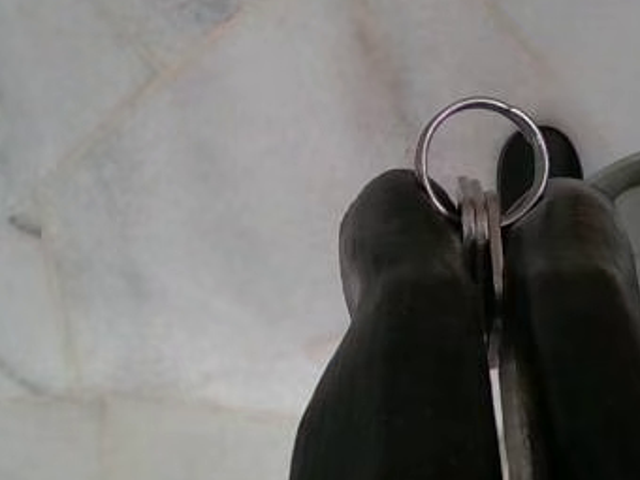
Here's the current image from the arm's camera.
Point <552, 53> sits 59.4 cm from the camera.
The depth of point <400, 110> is 62.8 cm.
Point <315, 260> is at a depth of 66.8 cm.
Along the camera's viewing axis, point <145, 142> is 68.4 cm out.
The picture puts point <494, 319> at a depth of 8.3 cm.
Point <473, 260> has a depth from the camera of 8.6 cm.
